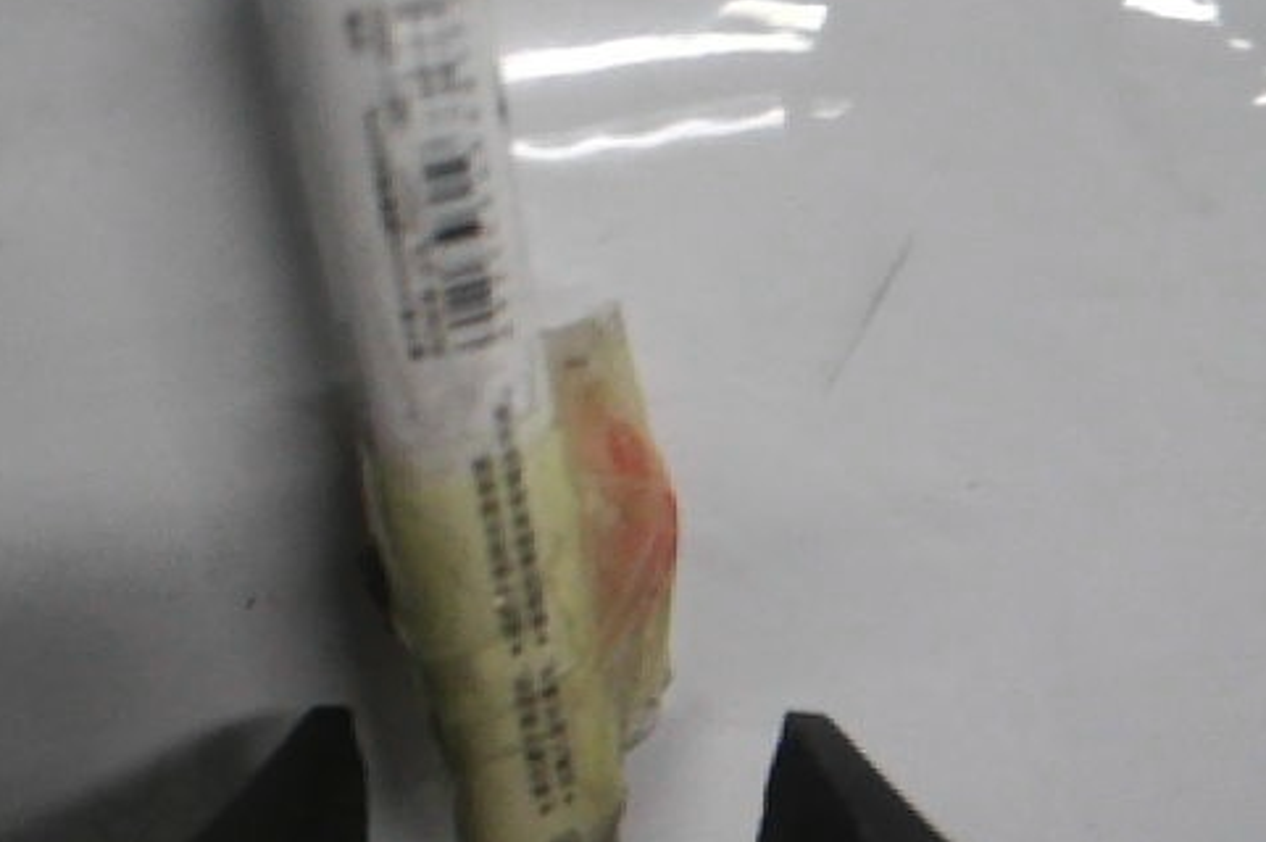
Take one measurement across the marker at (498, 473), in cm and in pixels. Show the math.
Actual size ≈ 1.7 cm
Edge pixels: (368, 498), (575, 459)
Apparent size = √((575 - 368)² + (498 - 459)²) = 211 px
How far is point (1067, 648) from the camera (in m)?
0.156
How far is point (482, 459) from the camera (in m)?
0.101
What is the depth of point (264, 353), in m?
0.121
